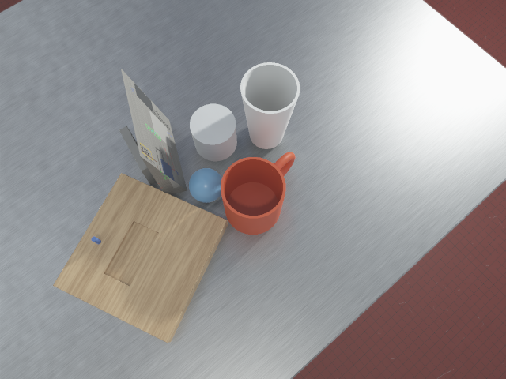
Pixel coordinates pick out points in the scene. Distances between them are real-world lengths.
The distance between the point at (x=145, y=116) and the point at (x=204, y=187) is 10 cm.
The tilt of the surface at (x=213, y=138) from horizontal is 0°.
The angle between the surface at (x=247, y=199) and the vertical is 90°.
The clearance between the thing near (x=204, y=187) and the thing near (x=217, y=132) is 2 cm.
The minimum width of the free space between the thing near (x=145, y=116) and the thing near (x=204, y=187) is 1 cm.
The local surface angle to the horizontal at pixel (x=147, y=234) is 0°.
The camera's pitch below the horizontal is 71°.
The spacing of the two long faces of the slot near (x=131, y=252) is 3 cm.
